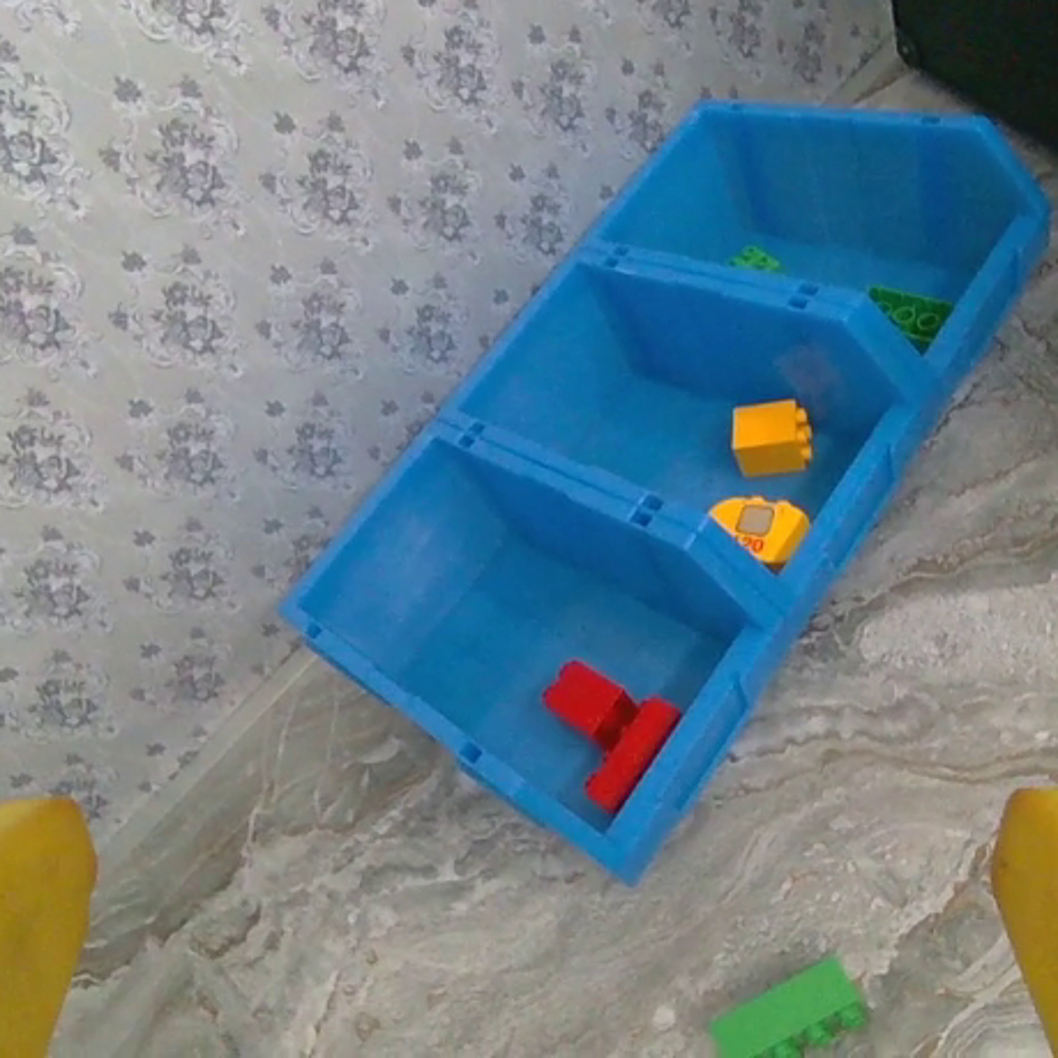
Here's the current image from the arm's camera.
Operator: Quick check: width of the bright blue three-compartment plastic bin in centimetres?
Robot: 24.9 centimeters.
Operator: Which one's nearer, the bright blue three-compartment plastic bin or the green lego at <807, 1010>?
Robot: The green lego.
